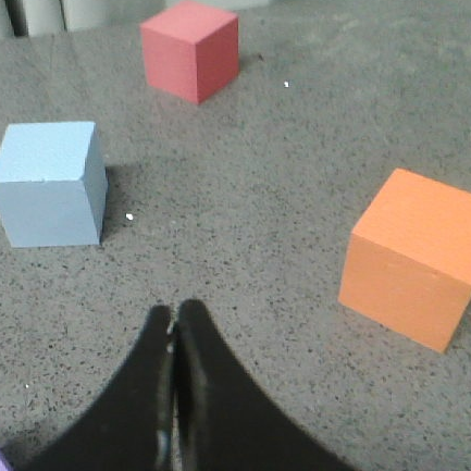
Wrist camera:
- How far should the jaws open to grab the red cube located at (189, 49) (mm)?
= 85
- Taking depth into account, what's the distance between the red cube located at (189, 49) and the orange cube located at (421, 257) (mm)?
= 255
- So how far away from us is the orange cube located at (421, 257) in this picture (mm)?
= 255
